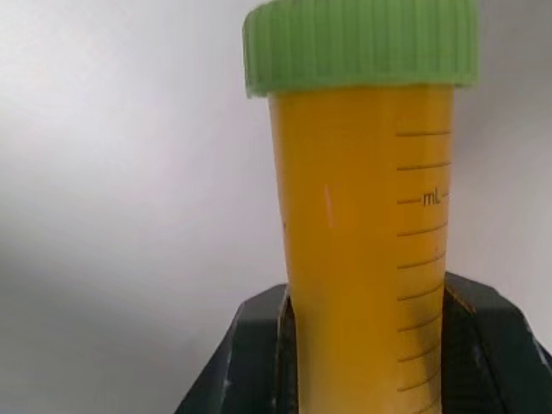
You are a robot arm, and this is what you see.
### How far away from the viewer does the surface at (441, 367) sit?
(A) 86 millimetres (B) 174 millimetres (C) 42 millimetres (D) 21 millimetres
(A) 86 millimetres

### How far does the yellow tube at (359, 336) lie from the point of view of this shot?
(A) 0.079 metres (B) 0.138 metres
(A) 0.079 metres

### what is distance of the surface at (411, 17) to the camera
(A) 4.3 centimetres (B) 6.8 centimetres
(B) 6.8 centimetres

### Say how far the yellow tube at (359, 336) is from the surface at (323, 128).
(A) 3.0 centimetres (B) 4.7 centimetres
(A) 3.0 centimetres

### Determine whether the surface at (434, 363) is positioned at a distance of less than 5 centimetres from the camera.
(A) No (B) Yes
(A) No

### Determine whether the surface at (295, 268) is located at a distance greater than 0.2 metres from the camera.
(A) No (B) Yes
(A) No

